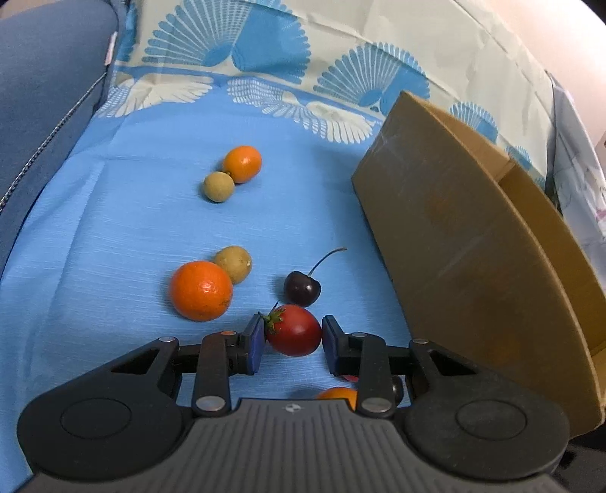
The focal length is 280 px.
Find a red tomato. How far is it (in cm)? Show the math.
Position in the image: (293, 332)
Opposite edges: (291, 304), (295, 356)
Apparent span = √((295 − 291)² + (356 − 304)²) = 52 px
True span ≈ 2.9 cm
Depth = focal length × true span ÷ apparent span = 280 × 2.9 ÷ 52 = 15.6 cm
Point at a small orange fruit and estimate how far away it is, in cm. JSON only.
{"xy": [200, 290], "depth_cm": 15.6}
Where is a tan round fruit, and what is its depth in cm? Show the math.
Position in the image: (232, 259)
Opposite edges: (223, 248), (247, 275)
Apparent span = √((247 − 223)² + (275 − 248)²) = 36 px
True span ≈ 2.5 cm
Depth = focal length × true span ÷ apparent span = 280 × 2.5 ÷ 36 = 19.4 cm
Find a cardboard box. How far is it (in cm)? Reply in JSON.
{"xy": [493, 280], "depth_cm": 16.1}
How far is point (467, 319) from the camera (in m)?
0.177
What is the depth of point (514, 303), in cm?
14.3
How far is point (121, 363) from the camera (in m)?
0.070
